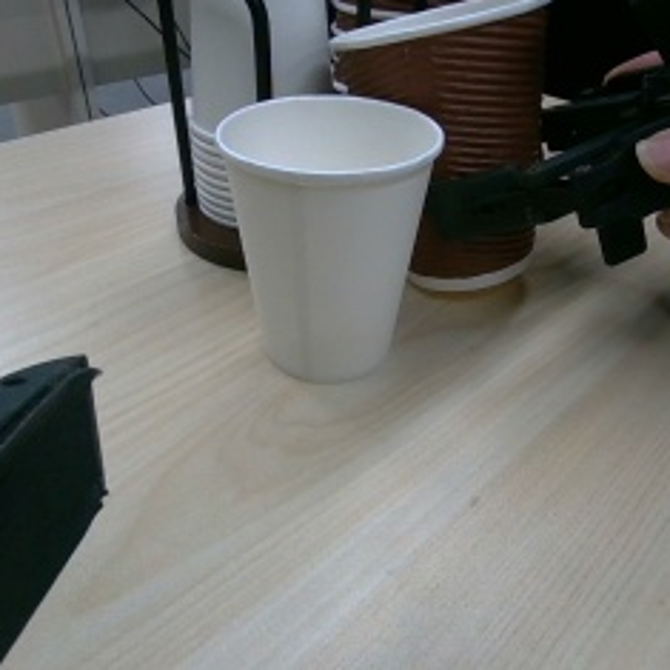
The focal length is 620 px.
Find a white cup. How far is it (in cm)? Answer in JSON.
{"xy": [332, 232], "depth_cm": 20.4}
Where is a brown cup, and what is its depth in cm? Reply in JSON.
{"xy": [466, 146], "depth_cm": 24.9}
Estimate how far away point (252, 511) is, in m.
0.193
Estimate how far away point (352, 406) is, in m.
0.232
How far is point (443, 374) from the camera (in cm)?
24.8
